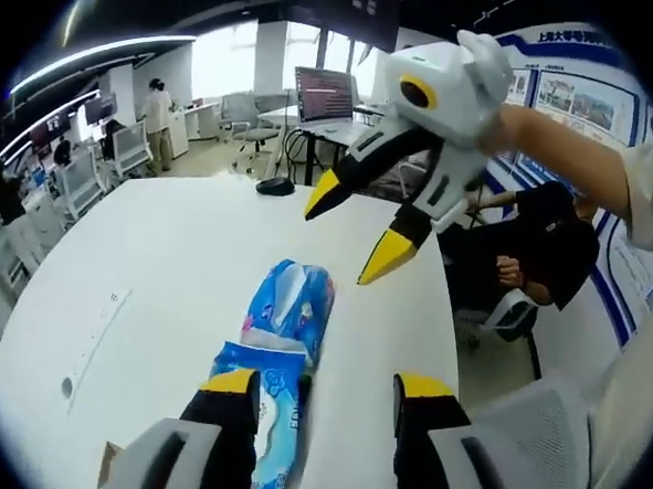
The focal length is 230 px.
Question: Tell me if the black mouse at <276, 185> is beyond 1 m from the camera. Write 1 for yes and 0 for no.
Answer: 0

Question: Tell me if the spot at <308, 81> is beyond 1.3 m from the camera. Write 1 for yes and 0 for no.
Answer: 0

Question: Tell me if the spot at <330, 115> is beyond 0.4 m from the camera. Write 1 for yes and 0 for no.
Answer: 1

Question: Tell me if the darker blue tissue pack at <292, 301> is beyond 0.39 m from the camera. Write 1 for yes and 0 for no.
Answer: 0

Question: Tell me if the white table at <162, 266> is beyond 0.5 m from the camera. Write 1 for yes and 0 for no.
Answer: 0

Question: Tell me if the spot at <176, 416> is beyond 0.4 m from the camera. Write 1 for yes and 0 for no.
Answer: 0

